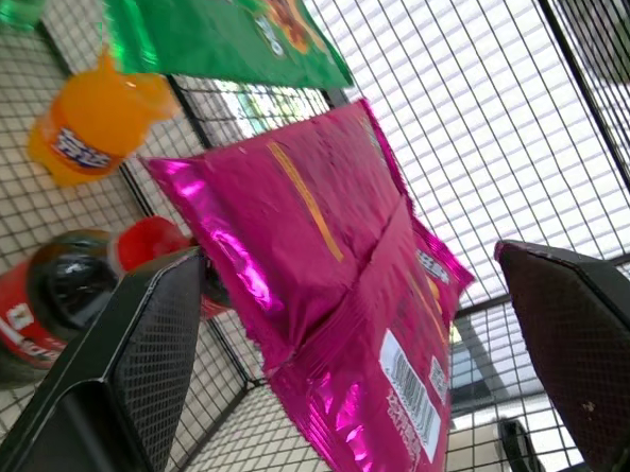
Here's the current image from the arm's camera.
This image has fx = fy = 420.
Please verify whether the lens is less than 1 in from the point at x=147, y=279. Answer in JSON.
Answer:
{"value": false}
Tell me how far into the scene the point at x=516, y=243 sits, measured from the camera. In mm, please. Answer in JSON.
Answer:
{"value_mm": 103}
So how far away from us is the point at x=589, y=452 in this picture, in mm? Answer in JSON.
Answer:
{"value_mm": 74}
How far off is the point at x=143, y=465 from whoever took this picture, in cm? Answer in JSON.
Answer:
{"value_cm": 6.6}
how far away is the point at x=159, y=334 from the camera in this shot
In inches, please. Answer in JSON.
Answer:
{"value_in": 2.9}
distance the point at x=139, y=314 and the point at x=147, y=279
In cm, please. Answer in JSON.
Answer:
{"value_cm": 0.9}
